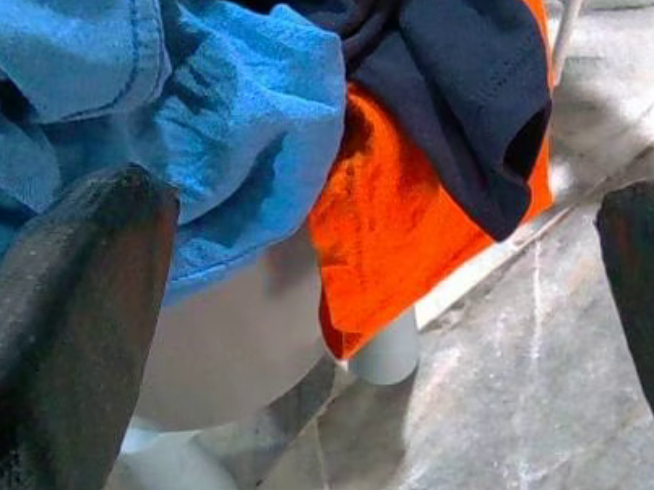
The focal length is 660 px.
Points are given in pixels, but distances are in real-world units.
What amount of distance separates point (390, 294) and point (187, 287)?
3.42 inches

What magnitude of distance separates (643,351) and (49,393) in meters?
0.074

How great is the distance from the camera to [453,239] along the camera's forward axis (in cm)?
26.0

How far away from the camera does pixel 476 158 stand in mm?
193

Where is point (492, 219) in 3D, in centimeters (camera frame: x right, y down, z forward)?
(5.1, -0.8, 20.0)

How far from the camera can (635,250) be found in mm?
89

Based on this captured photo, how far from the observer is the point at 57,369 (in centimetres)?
6.7

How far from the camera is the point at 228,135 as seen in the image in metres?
0.178

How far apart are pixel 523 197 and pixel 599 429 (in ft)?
2.086

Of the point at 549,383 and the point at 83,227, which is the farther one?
the point at 549,383

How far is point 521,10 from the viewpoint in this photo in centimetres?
19.2

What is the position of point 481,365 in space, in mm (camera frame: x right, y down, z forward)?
(183, 142, 775)

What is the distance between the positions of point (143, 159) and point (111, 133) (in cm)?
1.2

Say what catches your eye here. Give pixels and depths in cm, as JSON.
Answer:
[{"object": "hanging orange cloth", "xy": [409, 205], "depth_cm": 21.7}]

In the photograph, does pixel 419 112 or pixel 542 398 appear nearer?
pixel 419 112

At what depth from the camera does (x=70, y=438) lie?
0.071m

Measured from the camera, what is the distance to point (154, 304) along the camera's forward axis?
98 millimetres

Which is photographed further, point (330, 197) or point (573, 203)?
point (573, 203)
